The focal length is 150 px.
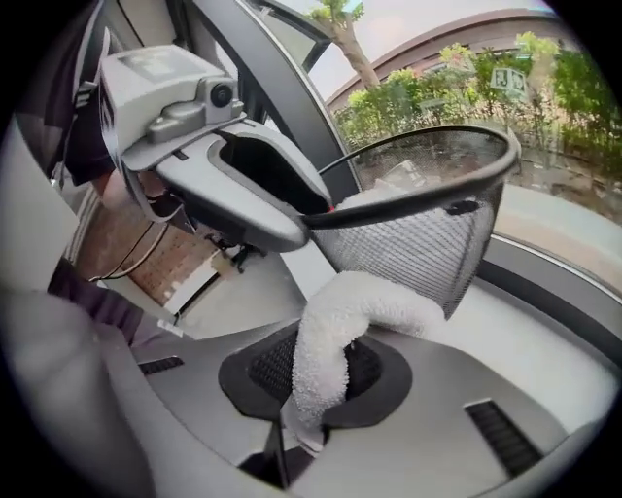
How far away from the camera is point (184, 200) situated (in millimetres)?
84

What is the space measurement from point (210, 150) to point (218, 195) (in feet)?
0.138

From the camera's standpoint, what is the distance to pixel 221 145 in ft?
0.287

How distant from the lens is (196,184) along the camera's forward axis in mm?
84

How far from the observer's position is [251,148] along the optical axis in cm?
10.4

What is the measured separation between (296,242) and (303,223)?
13 millimetres

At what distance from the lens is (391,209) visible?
0.274 ft

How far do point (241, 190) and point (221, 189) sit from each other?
15 millimetres

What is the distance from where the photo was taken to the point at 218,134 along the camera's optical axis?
0.087 meters

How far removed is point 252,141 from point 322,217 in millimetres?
88

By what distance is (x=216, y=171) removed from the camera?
0.086 metres

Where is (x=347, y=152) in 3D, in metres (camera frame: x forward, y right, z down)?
(0.395, 0.101, -0.286)

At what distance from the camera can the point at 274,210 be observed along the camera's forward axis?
3.44 inches

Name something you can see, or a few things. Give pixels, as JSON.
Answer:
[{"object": "white fluffy cloth", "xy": [340, 322]}]

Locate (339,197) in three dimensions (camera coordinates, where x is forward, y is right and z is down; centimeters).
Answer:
(45.7, 8.2, -15.8)
